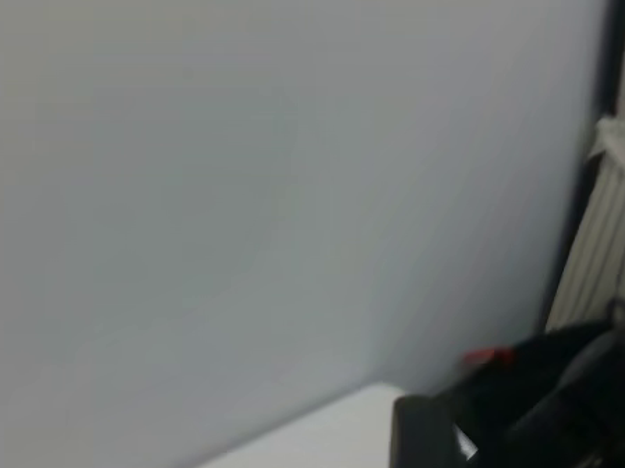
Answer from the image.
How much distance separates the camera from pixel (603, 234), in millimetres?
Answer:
The depth is 1511 mm.
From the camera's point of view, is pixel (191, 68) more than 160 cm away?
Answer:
Nope.
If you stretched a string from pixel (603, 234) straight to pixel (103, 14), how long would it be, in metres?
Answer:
Around 1.093 m.
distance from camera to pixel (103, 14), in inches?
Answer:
It's 26.0 in away.
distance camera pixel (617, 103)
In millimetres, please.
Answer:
Its depth is about 1393 mm.
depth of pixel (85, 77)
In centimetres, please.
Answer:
The camera is 67.2 cm from pixel (85, 77).
